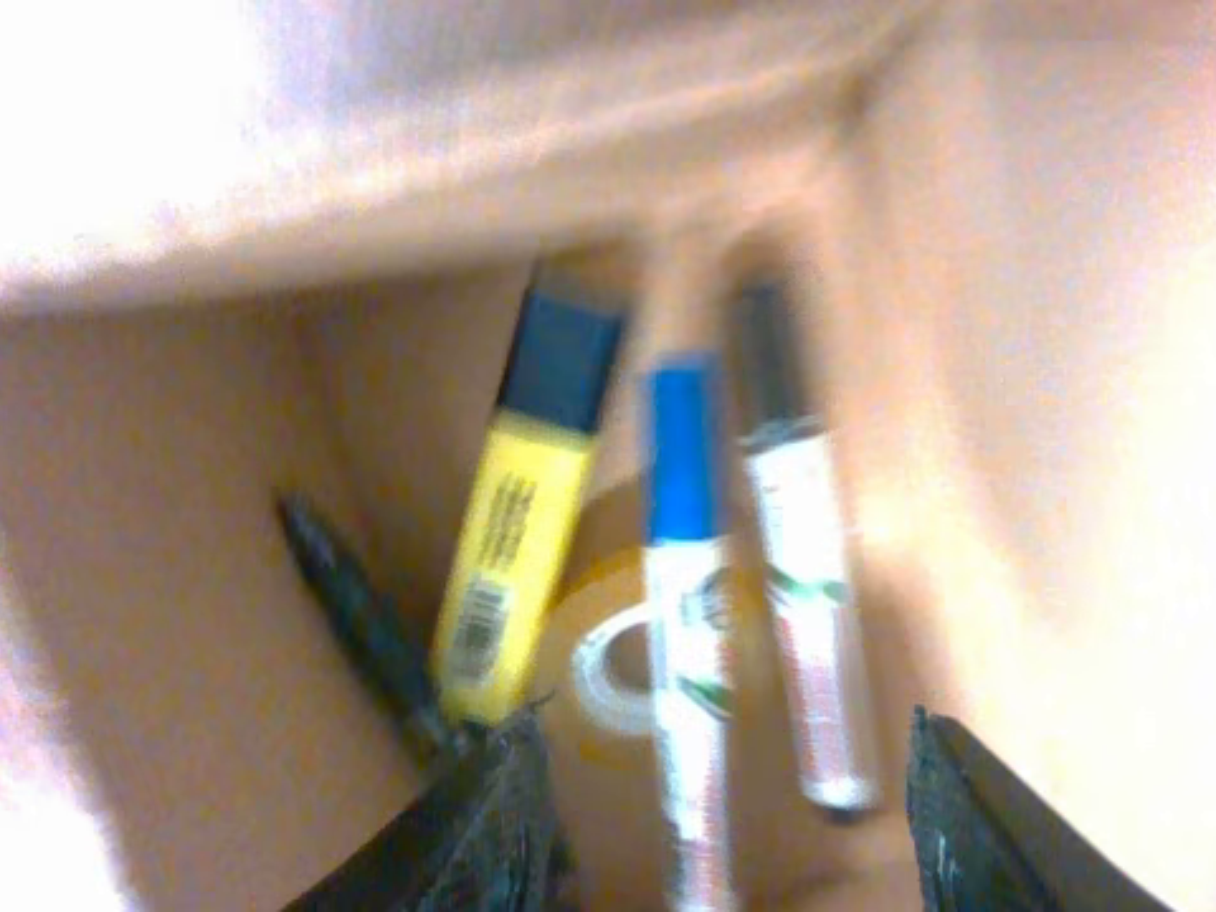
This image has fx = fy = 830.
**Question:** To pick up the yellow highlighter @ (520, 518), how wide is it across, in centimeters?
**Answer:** 2.6

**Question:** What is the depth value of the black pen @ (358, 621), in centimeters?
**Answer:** 19.1

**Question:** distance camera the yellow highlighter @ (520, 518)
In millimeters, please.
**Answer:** 198

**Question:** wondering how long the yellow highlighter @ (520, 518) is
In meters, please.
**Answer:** 0.111

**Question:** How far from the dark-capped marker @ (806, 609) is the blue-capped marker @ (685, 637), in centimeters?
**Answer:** 3.4

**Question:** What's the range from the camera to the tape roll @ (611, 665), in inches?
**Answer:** 8.4

